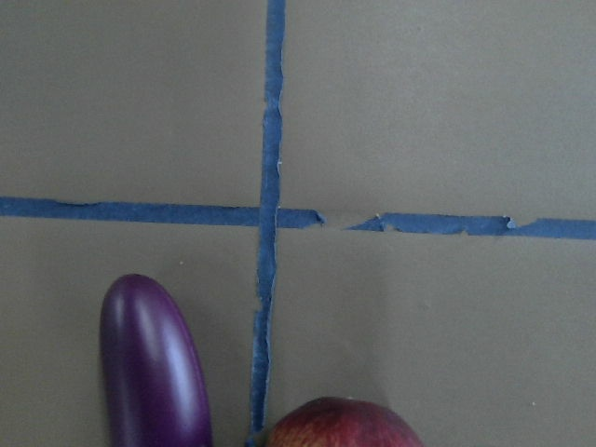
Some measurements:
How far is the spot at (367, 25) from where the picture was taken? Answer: 9.2 inches
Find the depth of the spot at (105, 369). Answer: 7.3 inches
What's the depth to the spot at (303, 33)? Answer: 9.2 inches
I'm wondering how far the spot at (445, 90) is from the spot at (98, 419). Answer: 9.5 inches
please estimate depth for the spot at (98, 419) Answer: 8.1 inches
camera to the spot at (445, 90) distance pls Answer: 9.1 inches
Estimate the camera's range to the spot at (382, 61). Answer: 9.1 inches
